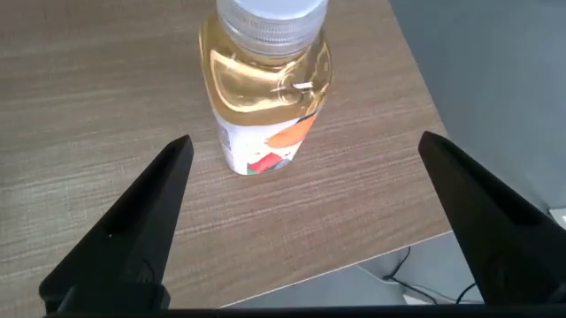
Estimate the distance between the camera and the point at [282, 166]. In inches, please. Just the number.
10.5
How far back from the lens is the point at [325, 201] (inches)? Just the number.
10.5
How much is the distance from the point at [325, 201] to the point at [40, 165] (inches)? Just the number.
9.7
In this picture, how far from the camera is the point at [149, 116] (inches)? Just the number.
10.4
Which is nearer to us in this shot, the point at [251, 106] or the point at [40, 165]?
point at [251, 106]
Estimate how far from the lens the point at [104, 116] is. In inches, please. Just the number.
10.2
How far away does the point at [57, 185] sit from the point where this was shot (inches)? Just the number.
9.3
